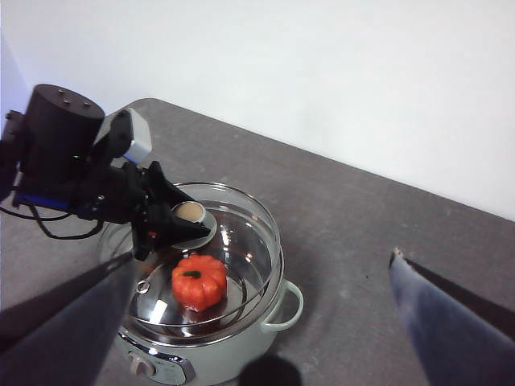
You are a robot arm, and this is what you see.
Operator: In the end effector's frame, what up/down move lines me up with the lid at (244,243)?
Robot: 21.1 cm down
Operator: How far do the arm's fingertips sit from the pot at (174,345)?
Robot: Around 32.7 cm
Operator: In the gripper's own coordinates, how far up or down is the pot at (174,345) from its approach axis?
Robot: 23.6 cm down
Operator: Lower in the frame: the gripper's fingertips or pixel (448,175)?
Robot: The gripper's fingertips
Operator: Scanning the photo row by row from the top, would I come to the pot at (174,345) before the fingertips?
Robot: No
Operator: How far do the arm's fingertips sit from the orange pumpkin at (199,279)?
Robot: Around 39.1 cm
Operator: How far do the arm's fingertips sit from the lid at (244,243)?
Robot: Around 44.4 cm
